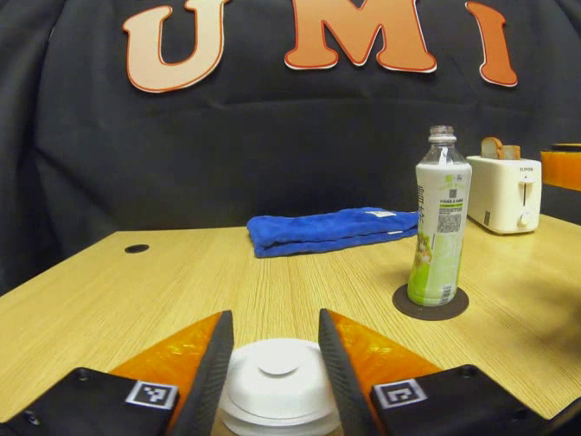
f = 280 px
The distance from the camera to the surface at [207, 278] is 17.7 inches.
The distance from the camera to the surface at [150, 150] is 25.5 inches.
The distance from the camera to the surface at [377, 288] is 14.7 inches.
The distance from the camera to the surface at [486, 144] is 19.9 inches.
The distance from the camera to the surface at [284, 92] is 23.6 inches.
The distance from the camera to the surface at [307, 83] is 23.2 inches.
